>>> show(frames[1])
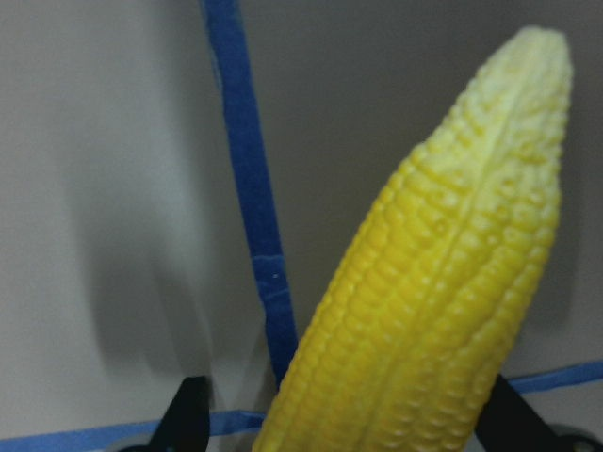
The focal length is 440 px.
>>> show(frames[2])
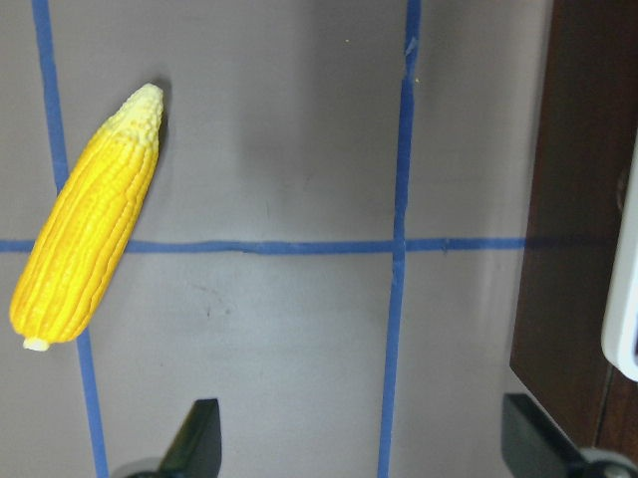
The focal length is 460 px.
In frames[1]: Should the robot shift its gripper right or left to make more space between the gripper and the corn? left
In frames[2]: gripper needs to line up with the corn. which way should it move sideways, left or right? left
